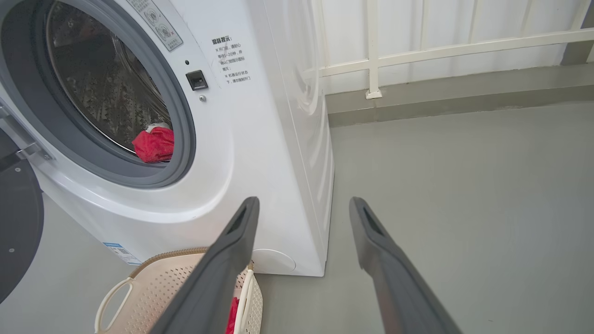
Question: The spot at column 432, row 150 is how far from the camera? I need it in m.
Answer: ~0.770m

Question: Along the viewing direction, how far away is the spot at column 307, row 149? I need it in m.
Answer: ~0.404m

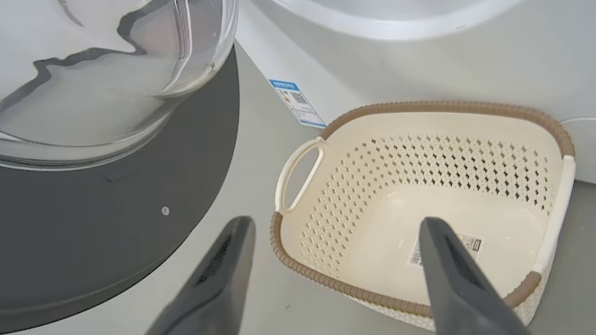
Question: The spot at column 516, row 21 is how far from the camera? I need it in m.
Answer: ~0.321m

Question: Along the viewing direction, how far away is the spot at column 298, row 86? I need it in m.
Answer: ~0.644m

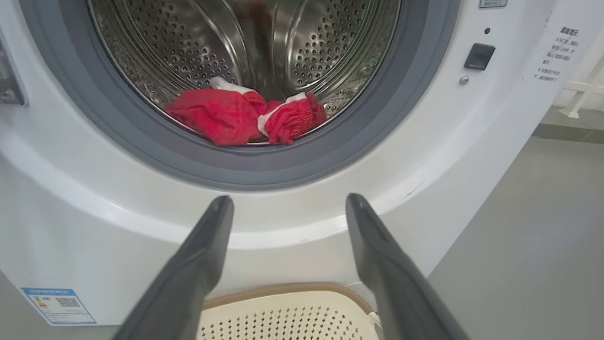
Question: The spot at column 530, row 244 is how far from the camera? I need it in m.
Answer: ~0.727m

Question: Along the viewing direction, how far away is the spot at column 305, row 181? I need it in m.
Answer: ~0.321m

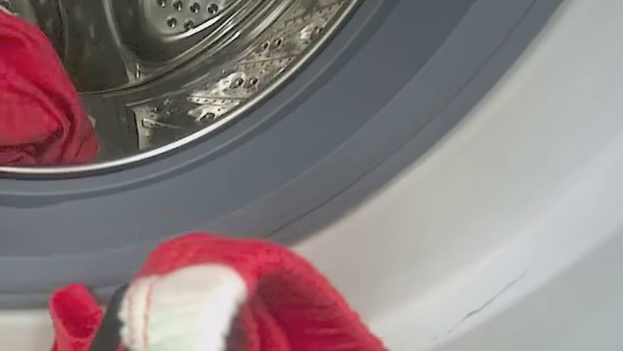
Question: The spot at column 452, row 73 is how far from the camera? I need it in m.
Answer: ~0.173m

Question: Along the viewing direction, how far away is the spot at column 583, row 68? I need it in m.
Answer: ~0.191m

